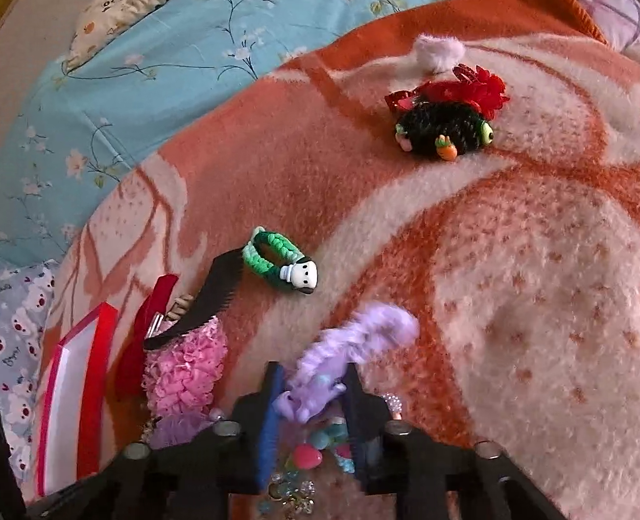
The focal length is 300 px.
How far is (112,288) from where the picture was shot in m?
0.39

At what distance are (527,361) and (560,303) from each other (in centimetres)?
3.1

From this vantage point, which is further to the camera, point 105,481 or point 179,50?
point 179,50

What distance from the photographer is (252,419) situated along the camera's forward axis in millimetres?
81

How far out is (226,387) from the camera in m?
0.18

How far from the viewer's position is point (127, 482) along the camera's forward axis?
4.7 centimetres

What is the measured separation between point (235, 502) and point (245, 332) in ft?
0.37

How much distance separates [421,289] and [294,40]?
1.455ft

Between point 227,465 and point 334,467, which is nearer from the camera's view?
point 227,465

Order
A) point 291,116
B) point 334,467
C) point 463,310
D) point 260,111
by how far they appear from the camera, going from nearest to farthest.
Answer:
point 334,467 → point 463,310 → point 291,116 → point 260,111

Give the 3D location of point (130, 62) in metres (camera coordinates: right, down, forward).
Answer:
(-0.299, -0.336, 0.341)

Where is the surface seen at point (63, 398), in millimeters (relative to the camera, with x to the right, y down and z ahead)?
(-422, 213, 320)

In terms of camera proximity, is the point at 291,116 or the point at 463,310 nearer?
the point at 463,310

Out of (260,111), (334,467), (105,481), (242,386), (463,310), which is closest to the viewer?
(105,481)

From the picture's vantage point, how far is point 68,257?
517mm

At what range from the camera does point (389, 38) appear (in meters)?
0.34

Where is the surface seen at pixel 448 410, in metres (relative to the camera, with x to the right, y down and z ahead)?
(0.054, 0.060, 0.105)

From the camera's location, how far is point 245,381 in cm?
17.4

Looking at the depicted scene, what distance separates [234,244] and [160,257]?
164mm

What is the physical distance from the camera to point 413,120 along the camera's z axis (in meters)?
0.19

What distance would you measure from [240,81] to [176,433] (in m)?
0.47

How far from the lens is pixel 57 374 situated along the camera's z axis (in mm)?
348

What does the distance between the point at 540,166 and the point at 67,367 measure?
0.66m
